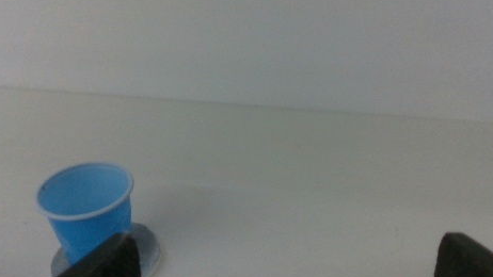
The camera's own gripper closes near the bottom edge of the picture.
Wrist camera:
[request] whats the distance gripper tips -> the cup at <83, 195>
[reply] 306 millimeters
